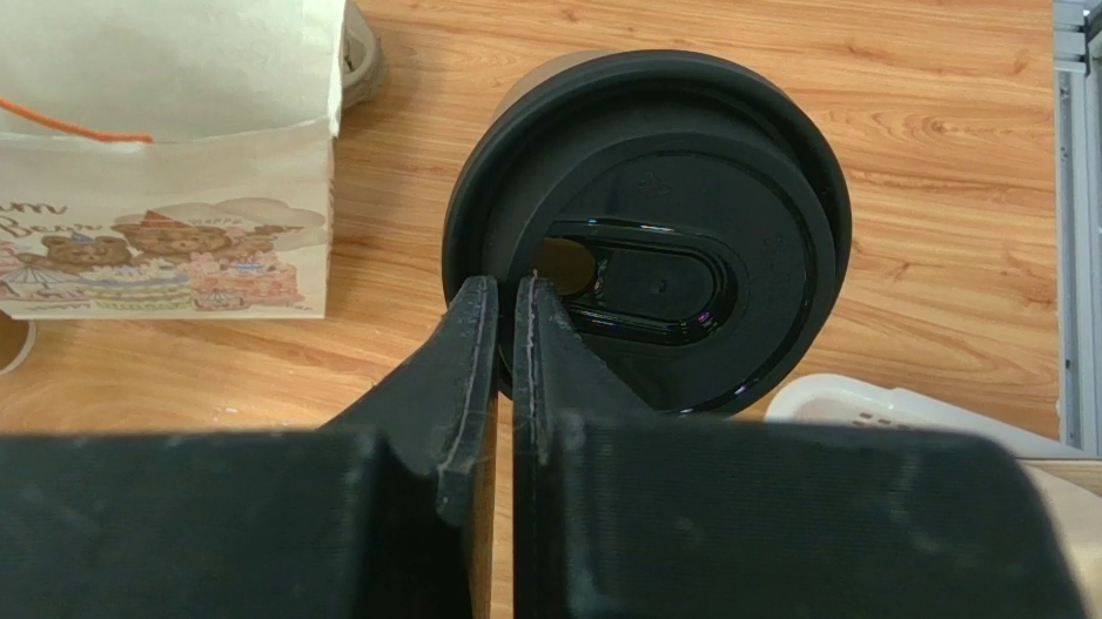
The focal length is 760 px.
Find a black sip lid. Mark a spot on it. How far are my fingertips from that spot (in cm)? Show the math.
Where the fingertips would meet: pixel (500, 291), depth ~ 14.9 cm
Black sip lid: pixel (651, 187), depth ~ 14.7 cm
Forward = object depth - fingertip depth = 14.7 - 14.9 = -0.2 cm
Right of the fingertips ~ 2.9 cm
Down from the fingertips ~ -2.0 cm
Straight-line distance = sqrt(forward**2 + right**2 + down**2) = sqrt((-0.2)**2 + 2.9**2 + (-2.0)**2) = 3.5 cm
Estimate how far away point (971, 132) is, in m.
0.594
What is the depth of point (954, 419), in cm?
41.6
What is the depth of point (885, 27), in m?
0.641
